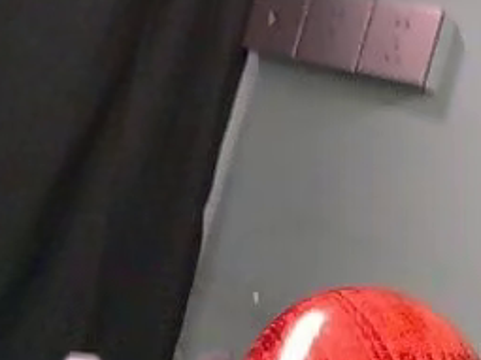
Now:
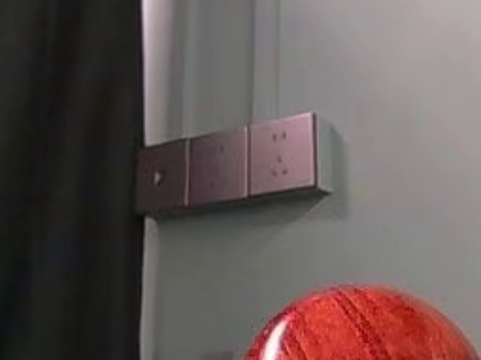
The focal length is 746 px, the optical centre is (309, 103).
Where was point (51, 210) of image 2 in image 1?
[166, 24]
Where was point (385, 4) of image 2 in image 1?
out of view
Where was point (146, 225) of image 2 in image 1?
[248, 59]
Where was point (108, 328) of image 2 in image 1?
[192, 147]
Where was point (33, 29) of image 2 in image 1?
out of view
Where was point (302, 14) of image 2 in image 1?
out of view
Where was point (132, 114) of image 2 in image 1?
out of view
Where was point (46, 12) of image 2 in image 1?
out of view
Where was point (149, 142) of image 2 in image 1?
out of view
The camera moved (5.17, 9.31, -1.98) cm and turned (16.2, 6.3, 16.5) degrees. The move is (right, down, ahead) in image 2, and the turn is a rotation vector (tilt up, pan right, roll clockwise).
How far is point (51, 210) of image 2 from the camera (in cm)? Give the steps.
Same point in image 1: (166, 24)
Lens distortion: small
With the camera's turn undone = (166, 24) rotated by (-16.2, -6.3, -16.5) degrees = (90, 293)
Parallax in y = 293 − 210 = 83 px
Pixels from centre = 293 − 103 = 190 px
Depth = (focal length × move down − pixels from centre × move ahead) / parallax = (746 × 9.31 − 190 × (-1.98)) / 83 = (6945.26 − (-376.2)) / 83 = 7321.46 / 83 = 88.2 cm
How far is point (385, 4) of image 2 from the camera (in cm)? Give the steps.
Same point in image 1: out of view, so can't triangulate
Depth ≈ 87.1 cm
